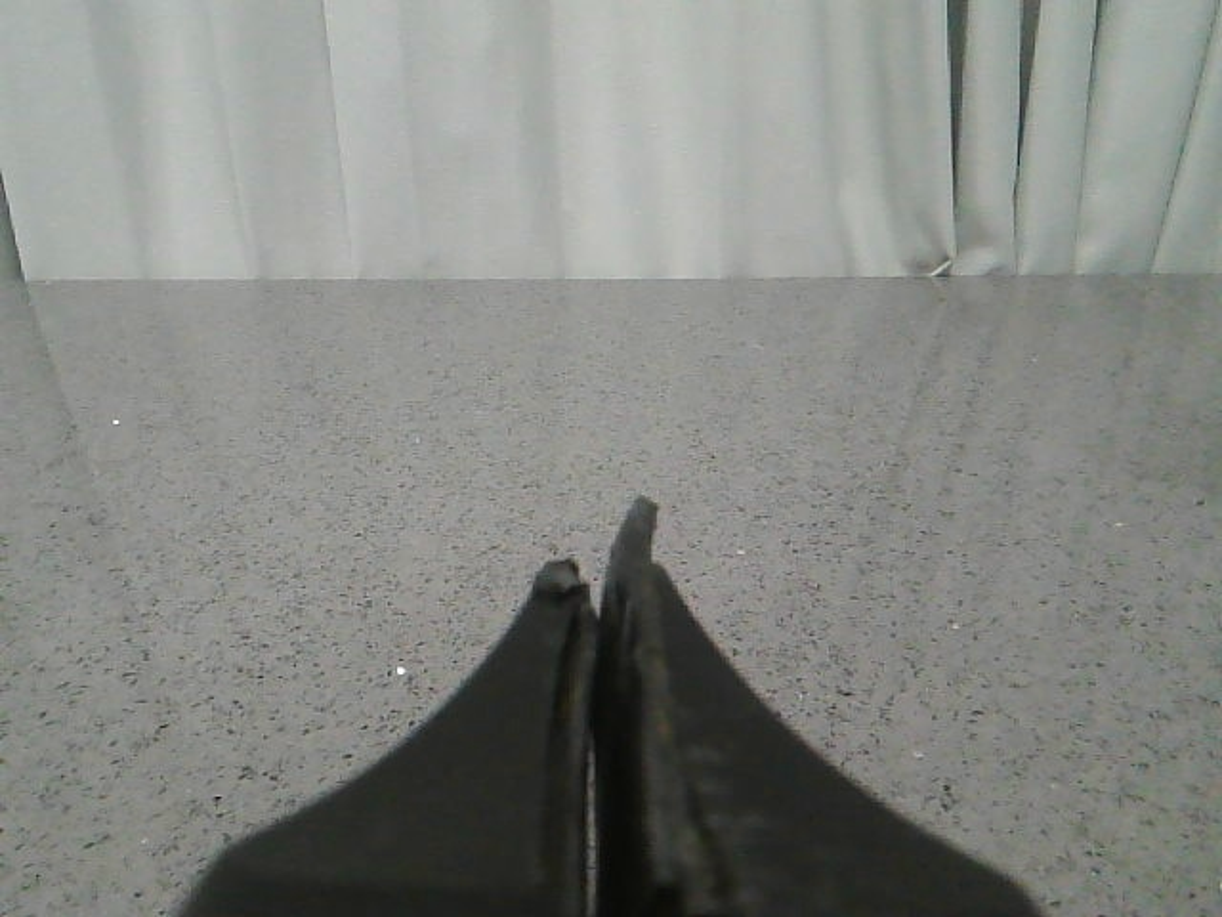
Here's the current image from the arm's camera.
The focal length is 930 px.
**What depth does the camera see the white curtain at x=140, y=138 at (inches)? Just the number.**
30.9

